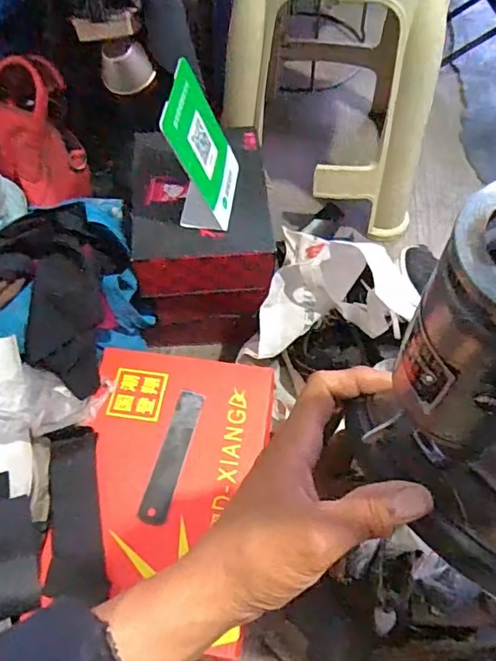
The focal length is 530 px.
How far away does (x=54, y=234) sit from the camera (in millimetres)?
636

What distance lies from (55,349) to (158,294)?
140 mm

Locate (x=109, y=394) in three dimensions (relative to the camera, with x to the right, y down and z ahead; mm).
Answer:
(-167, 77, 639)

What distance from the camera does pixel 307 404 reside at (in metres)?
0.30

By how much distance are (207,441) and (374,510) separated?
387mm

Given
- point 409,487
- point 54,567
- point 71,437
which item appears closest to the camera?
point 409,487

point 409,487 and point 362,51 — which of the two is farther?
point 362,51

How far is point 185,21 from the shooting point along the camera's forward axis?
71.1 centimetres

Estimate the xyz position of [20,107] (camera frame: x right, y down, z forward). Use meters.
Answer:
(-0.340, -0.333, 0.790)

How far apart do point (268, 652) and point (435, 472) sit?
18.14 inches

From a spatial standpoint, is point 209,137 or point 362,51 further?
point 362,51

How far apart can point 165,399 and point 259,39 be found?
0.46m

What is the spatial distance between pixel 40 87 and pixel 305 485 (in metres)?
0.71

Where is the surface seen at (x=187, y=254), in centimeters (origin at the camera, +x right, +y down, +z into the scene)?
(-7.2, -9.0, 63.0)

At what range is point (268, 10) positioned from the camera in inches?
25.04

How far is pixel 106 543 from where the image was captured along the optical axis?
555 mm

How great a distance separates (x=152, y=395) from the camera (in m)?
0.65

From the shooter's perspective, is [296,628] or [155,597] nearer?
[155,597]

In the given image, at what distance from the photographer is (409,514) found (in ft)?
0.88

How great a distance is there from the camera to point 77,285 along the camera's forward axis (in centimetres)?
63.0

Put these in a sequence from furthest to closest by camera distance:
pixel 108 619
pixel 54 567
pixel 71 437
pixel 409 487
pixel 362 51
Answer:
1. pixel 362 51
2. pixel 71 437
3. pixel 54 567
4. pixel 409 487
5. pixel 108 619

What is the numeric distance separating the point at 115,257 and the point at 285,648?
500mm

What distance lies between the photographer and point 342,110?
1.04 m
